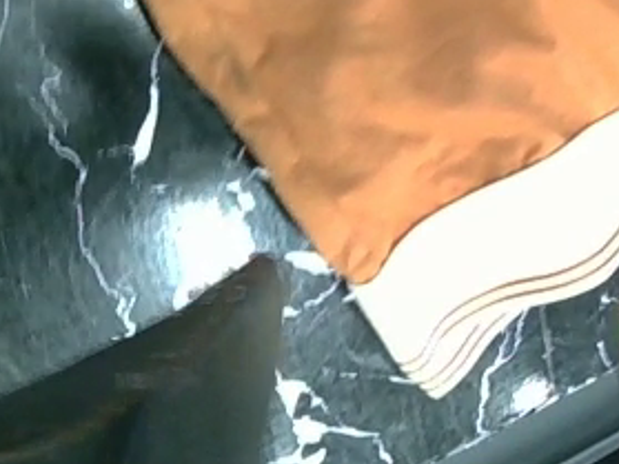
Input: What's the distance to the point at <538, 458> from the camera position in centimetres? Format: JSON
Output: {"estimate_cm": 29}
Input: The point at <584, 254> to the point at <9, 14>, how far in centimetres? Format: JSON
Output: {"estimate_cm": 16}
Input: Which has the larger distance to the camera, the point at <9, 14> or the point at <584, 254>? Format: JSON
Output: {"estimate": "point at <584, 254>"}
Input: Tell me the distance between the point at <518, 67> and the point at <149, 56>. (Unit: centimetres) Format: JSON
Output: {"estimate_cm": 10}
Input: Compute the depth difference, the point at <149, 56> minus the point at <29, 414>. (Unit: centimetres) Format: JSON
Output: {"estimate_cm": 12}
